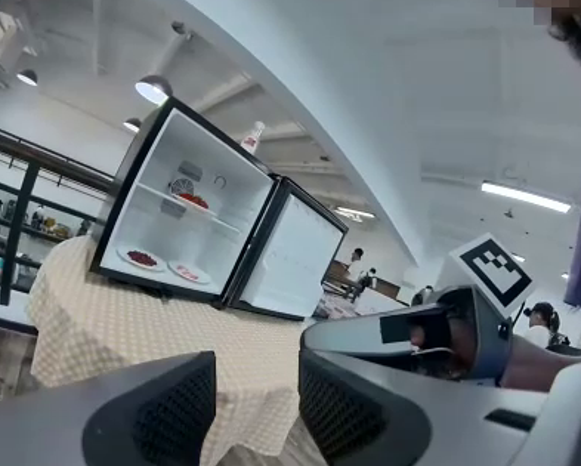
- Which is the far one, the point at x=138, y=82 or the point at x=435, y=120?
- the point at x=435, y=120
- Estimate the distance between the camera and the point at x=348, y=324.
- 0.15 m
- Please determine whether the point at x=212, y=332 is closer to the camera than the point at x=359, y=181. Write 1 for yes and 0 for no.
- 1
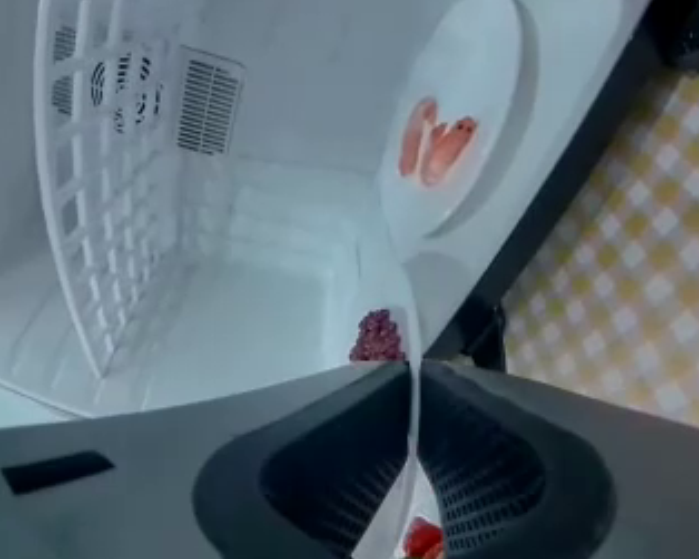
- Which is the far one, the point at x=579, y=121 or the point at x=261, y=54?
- the point at x=261, y=54
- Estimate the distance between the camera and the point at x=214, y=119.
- 0.29 m
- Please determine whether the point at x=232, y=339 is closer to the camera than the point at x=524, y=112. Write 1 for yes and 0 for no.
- 0
